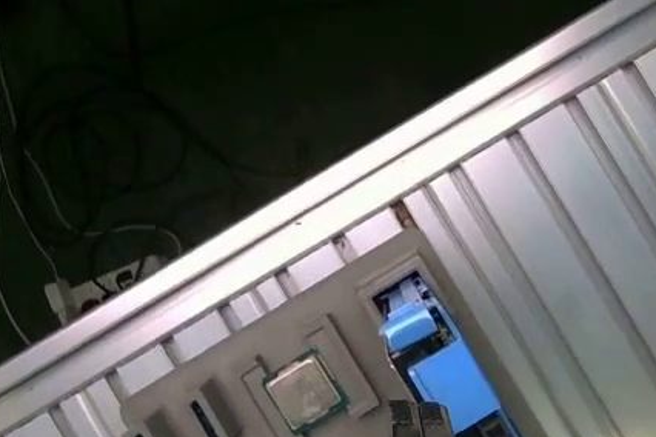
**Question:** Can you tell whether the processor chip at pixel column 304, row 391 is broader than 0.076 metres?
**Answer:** no

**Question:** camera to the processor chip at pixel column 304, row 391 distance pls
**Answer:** ~34.0 centimetres

